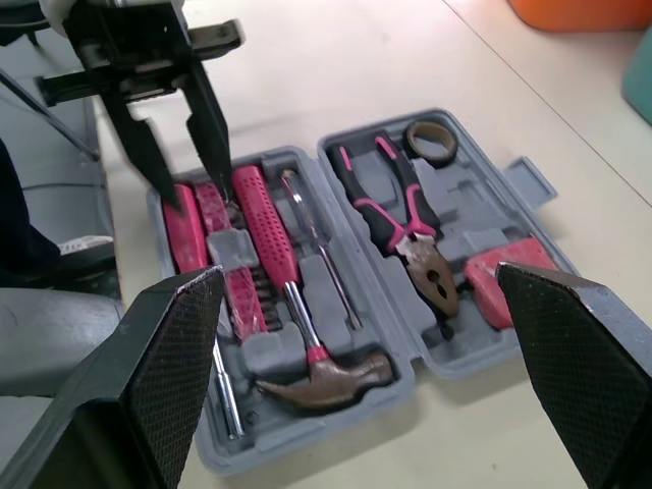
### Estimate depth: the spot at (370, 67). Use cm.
It's 38.8 cm away.

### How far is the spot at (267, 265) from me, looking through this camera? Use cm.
It's about 26.0 cm away.

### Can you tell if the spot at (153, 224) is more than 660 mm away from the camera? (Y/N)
N

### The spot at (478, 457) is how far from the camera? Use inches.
It's 8.3 in away.

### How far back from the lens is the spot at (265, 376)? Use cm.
22.3 cm.

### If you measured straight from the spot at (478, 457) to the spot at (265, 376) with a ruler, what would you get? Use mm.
Roughly 123 mm in a straight line.

